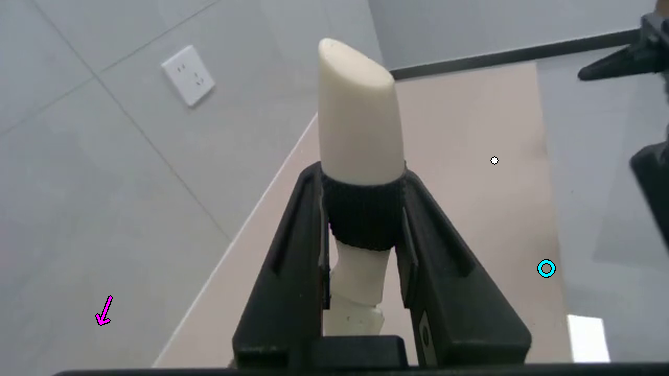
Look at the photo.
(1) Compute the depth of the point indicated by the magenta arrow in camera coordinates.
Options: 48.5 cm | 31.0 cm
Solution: 48.5 cm
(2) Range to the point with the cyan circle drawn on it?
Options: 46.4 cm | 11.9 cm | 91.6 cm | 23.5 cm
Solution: 46.4 cm
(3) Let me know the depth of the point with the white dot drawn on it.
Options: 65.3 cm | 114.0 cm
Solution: 65.3 cm
